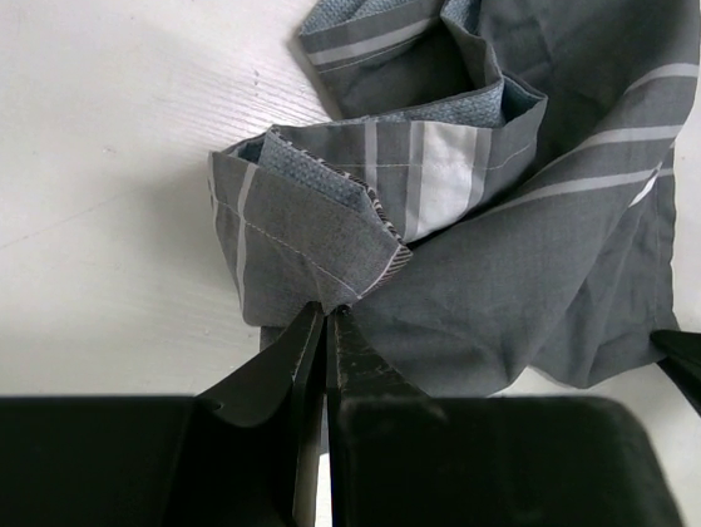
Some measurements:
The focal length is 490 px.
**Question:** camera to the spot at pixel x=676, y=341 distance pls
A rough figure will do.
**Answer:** 15 inches

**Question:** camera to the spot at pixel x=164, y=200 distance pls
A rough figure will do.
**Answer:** 9 inches

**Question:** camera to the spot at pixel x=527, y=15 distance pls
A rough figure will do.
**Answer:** 12 inches

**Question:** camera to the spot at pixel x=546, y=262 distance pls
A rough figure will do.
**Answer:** 9 inches

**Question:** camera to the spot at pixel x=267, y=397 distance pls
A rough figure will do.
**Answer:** 3 inches

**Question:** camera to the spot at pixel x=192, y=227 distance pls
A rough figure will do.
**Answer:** 10 inches

